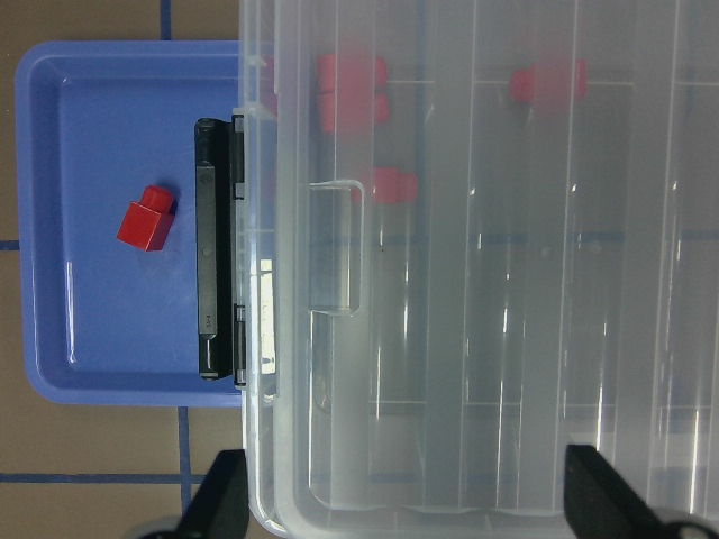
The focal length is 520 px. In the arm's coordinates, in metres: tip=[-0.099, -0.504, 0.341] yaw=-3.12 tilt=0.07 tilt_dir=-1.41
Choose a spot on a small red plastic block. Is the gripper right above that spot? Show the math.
Small red plastic block: at (148, 219)
Going straight down, the gripper lands at: (382, 317)
Gap right in the image ≈ -0.207 m
Gap up in the image ≈ 0.097 m
Image right, in the arm's axes = (cos(yaw), sin(yaw)) = (cos(-3.12), sin(-3.12)) = (-1.000, -0.022)
Image up, in the arm's axes = (-sin(yaw), cos(yaw)) = (0.022, -1.000)
Move = gap right * image right + gap up * image up = -0.207 * (-1.000, -0.022) + 0.097 * (0.022, -1.000) = (0.209, -0.092) m
Goal = tip + move = (-0.099, -0.504) + (0.209, -0.092) = (0.110, -0.596) m
Distance to move = sqrt(0.209^2 + (-0.092)^2) = 0.228 m
Lined up (within 0.02 m)? 0.228 >= 0.02, so no
